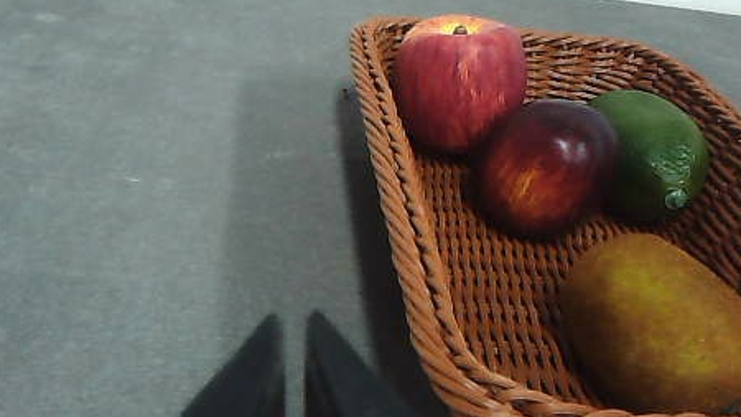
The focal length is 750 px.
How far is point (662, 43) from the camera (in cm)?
64.9
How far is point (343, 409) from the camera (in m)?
0.090
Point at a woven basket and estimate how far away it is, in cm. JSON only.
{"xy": [415, 238], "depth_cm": 25.5}
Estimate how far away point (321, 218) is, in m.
0.361
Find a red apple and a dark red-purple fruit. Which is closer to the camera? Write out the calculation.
Red apple: pixel (460, 81), depth: about 36.8 cm
Dark red-purple fruit: pixel (545, 167), depth: about 32.3 cm
Comparison: 32.3 < 36.8
Closer: dark red-purple fruit
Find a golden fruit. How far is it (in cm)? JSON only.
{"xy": [661, 327], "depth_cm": 24.8}
